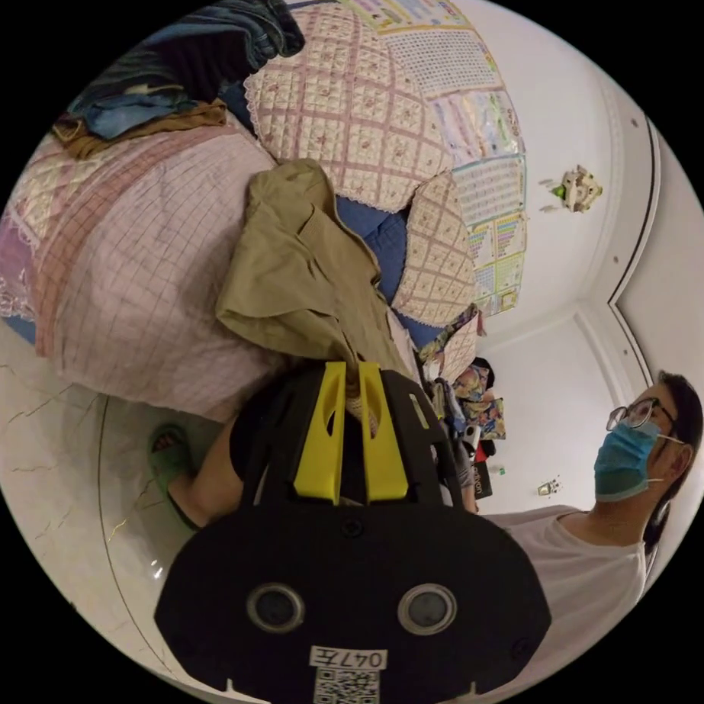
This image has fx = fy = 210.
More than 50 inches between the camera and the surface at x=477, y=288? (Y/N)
Y

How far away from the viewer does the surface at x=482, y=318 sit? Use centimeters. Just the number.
328.7

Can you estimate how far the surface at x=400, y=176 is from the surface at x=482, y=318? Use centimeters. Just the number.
289.7

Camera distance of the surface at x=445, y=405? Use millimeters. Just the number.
2470

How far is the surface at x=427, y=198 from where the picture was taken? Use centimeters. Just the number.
143.8

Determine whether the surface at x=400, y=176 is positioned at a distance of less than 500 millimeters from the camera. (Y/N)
N

